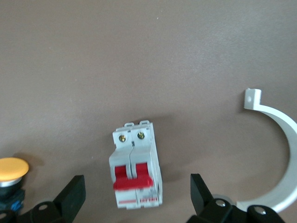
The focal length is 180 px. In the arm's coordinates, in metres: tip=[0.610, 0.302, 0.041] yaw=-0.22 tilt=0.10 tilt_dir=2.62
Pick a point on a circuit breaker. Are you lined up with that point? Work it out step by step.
Circuit breaker: pixel (135, 170)
Spot straight below the gripper: (137, 177)
Error right in the picture ≈ 0.002 m
Error up in the picture ≈ 0.016 m
Picture right, in the arm's axes = (cos(yaw), sin(yaw)) = (cos(-0.22), sin(-0.22)) = (0.976, -0.218)
Picture up, in the arm's axes = (-sin(yaw), cos(yaw)) = (0.218, 0.976)
Move = error right · picture right + error up · picture up = 0.002 · (0.976, -0.218) + 0.016 · (0.218, 0.976) = (0.005, 0.015) m
Target = tip + move = (0.610, 0.302) + (0.005, 0.015) = (0.615, 0.317) m
Length of the move = √(0.005² + 0.015²) = 0.016 m
Lined up (within 0.02 m)? 0.016 < 0.02, so yes
